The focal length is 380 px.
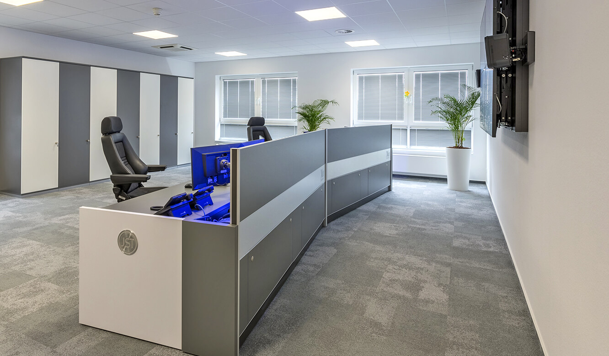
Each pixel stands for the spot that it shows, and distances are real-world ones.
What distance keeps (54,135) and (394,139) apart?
5.92 metres

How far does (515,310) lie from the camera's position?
2.36 metres

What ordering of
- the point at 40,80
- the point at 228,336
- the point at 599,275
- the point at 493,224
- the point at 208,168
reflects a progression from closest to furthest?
the point at 599,275
the point at 228,336
the point at 208,168
the point at 493,224
the point at 40,80

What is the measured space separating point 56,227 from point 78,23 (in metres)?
3.02

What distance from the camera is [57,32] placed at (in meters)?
5.88

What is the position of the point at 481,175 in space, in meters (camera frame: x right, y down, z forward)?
(3.21, -0.04, 6.89)

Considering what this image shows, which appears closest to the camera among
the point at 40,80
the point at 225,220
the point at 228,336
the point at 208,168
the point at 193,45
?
the point at 228,336

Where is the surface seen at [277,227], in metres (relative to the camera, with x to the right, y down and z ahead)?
(-0.18, 0.32, 2.49)

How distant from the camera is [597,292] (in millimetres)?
1178

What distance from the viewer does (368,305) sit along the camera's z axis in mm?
2428

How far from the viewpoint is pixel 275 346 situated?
1979 mm

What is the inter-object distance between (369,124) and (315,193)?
175 inches

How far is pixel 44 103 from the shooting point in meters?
5.55

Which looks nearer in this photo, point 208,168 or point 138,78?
point 208,168

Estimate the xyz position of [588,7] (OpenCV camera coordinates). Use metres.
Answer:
(0.99, -0.60, 1.33)

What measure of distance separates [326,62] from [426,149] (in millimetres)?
2670

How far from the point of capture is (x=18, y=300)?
2438 millimetres

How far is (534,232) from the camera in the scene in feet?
7.27

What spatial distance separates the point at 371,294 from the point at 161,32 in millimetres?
5251

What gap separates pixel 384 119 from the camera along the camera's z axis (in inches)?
302

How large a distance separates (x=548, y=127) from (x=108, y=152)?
141 inches

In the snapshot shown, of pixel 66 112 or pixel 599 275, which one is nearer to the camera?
pixel 599 275
